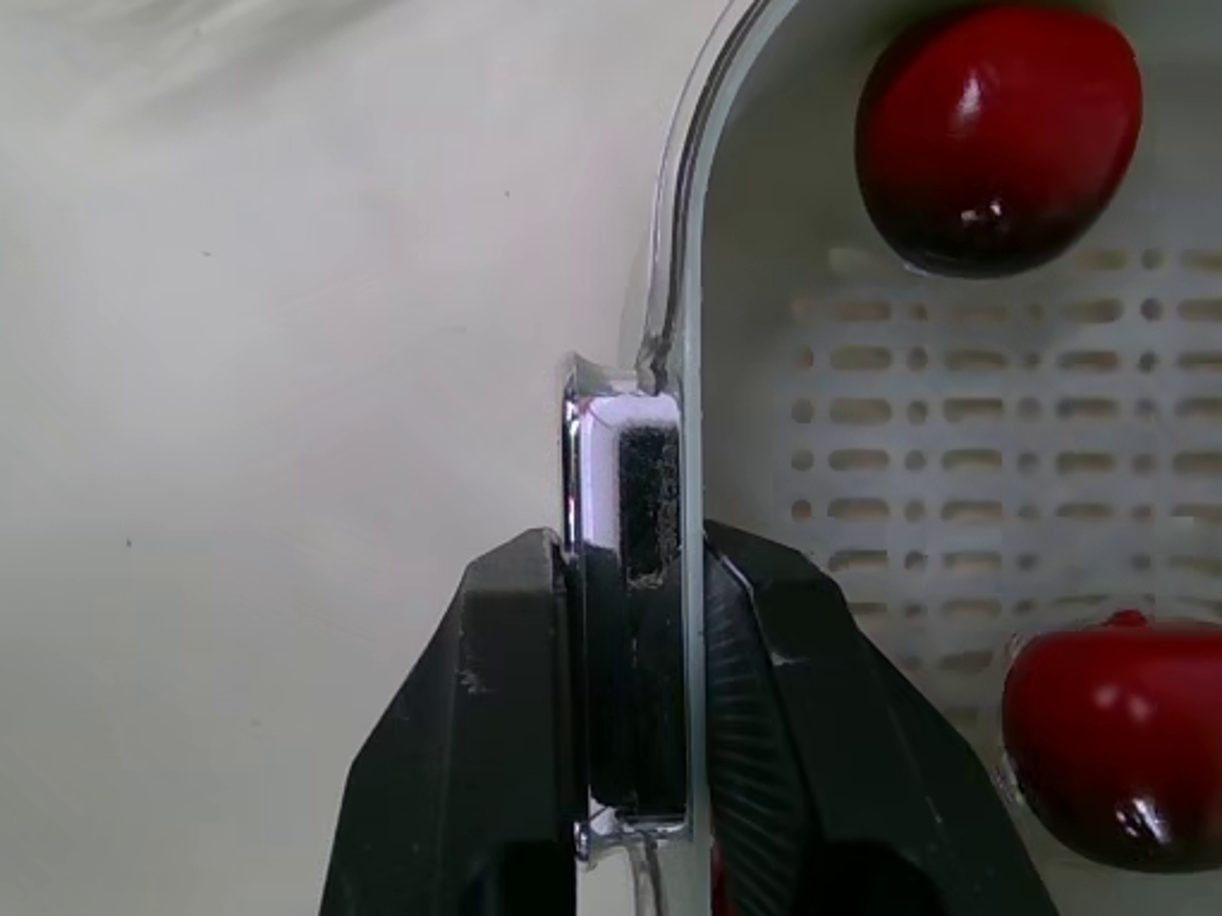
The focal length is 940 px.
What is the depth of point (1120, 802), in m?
0.107
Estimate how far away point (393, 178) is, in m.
0.153
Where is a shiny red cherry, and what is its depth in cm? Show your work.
Pixel: (1003, 108)
Edges: (857, 139), (1137, 139)
Apparent span = 1137 - 857 = 280 px
Physical span ≈ 3.1 cm
Distance = focal length × physical span / apparent span = 940 × 3.1 / 280 = 10.4 cm
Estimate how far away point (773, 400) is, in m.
0.136
